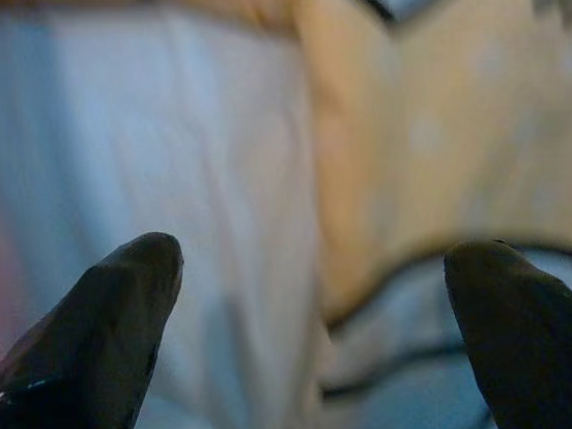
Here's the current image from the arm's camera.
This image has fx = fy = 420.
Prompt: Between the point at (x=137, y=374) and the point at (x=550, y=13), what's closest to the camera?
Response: point at (x=137, y=374)

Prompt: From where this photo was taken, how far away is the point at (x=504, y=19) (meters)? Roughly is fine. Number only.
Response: 0.15

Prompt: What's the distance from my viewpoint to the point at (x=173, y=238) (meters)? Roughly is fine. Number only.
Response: 0.11

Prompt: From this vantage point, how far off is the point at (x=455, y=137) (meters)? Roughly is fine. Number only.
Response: 0.14

